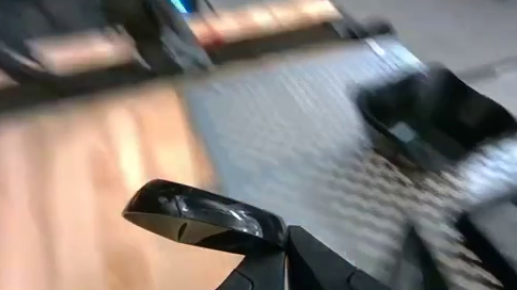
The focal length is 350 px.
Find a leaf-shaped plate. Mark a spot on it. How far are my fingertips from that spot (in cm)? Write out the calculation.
Where the fingertips would meet: pixel (292, 244), depth: about 10.9 cm
Leaf-shaped plate: pixel (203, 218), depth: about 9.5 cm
Ahead = object depth - fingertip depth = 9.5 - 10.9 = -1.4 cm
Right of the fingertips: about -2.6 cm
Down from the fingertips: about -1.0 cm
Straight-line distance = sqrt(ahead^2 + right^2 + down^2) = sqrt((-1.4)^2 + (-2.6)^2 + (-1.0)^2) = 3.1 cm
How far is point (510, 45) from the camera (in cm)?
218.3
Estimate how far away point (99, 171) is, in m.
0.443
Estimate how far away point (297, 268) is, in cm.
8.6
